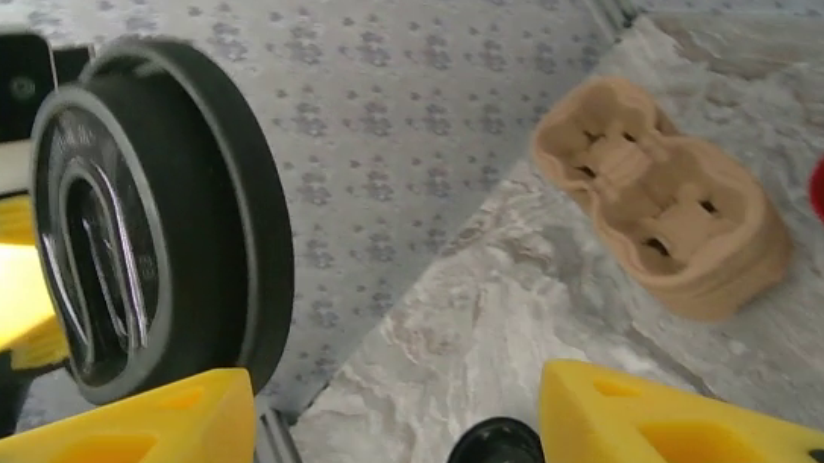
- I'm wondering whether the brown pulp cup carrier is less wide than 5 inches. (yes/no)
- Yes
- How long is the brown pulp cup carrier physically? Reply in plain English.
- End to end, the brown pulp cup carrier spans about 8.9 inches.
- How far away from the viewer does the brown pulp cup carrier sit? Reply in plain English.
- Along the camera's viewing axis, the brown pulp cup carrier is 18.3 inches out.
